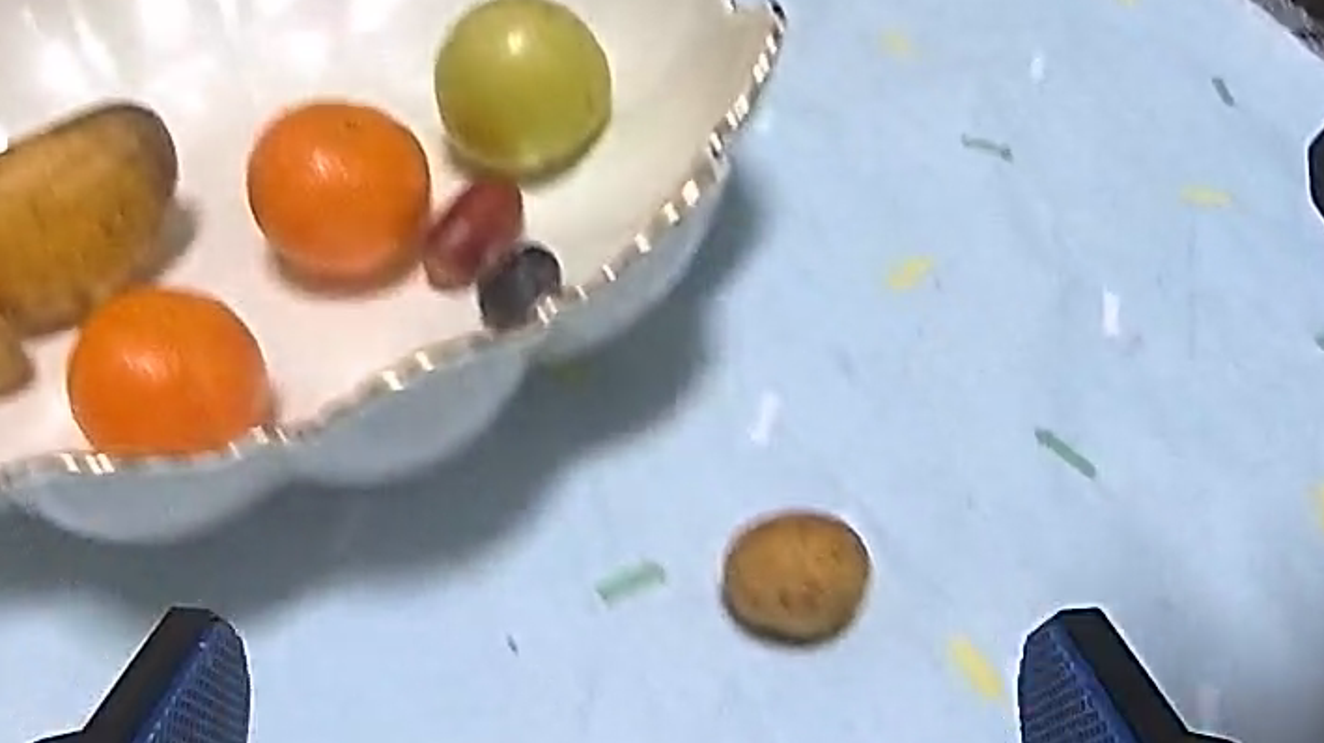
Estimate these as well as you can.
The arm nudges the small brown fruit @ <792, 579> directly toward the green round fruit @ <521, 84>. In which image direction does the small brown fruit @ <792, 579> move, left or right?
left
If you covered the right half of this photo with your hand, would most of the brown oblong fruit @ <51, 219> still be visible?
yes
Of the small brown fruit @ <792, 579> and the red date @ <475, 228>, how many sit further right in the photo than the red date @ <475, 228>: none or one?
one
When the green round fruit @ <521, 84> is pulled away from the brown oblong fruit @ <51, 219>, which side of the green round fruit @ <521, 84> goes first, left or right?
right
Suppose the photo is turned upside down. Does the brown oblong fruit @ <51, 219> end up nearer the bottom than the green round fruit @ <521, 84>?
no
